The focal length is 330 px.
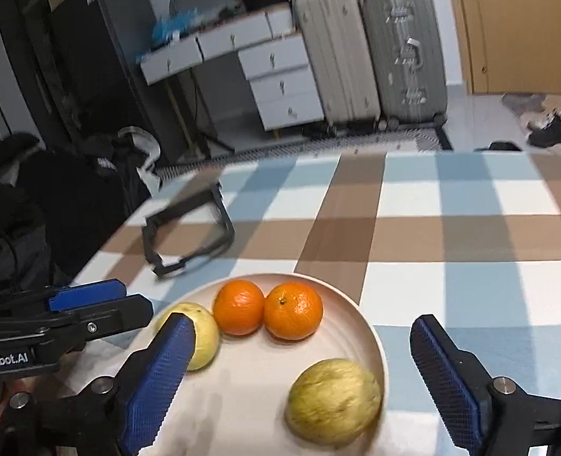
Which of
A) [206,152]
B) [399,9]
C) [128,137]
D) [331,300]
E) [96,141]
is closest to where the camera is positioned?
[331,300]

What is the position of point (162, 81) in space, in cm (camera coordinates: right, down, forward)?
(-79.1, -96.7, 188.2)

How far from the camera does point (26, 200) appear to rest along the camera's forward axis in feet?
1.835

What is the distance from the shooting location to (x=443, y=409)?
7.7 centimetres

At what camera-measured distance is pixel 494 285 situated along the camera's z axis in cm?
20.4

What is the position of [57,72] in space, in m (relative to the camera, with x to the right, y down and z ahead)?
(-1.778, -1.226, 1.887)

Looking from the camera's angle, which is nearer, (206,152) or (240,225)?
(240,225)

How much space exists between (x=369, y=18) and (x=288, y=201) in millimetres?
1317

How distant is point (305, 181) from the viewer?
0.414m

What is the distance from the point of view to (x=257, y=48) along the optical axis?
4.761 feet

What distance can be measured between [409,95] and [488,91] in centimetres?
80.5

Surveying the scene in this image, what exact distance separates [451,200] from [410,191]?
0.048 metres

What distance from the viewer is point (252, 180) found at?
0.462m

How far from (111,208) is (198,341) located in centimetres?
63.1

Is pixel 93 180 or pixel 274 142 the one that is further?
pixel 274 142

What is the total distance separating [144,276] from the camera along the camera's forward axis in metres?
0.354

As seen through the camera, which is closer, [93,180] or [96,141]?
[93,180]

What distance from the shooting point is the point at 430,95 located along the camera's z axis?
4.434 feet

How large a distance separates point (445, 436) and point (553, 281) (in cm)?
15.0

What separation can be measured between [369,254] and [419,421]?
15.3cm

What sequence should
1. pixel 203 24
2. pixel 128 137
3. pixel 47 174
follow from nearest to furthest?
1. pixel 47 174
2. pixel 128 137
3. pixel 203 24

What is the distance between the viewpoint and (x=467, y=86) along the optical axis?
167.6 centimetres

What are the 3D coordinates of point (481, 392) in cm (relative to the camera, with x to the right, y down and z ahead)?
(5.2, 4.3, 6.4)
